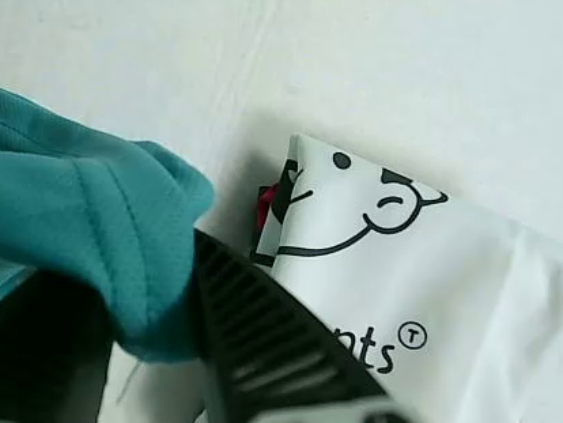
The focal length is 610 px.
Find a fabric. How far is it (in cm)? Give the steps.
Location: (450, 298)
Opposite edges: (256, 247), (539, 365)
Size in the image = sqrt((539 - 256)**2 + (365 - 247)**2) = 307 px
Real size ~ 14.0 cm
Depth = focal length * real size / size in the image = 610 * 14.0 / 307 = 27.8 cm
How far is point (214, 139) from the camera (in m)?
0.31
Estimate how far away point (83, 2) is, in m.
0.30
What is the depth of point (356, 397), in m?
0.08
